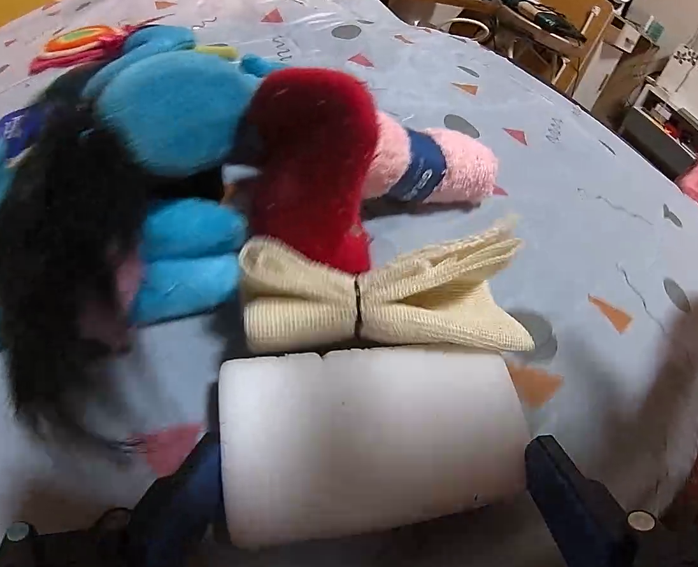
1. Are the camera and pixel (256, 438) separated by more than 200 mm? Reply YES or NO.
NO
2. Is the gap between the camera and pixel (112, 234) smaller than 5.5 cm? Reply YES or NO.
NO
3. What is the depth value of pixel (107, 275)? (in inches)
3.8 in
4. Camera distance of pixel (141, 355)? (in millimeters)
130 mm
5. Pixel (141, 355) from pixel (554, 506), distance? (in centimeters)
14.4 cm
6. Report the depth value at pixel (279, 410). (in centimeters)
10.7 cm
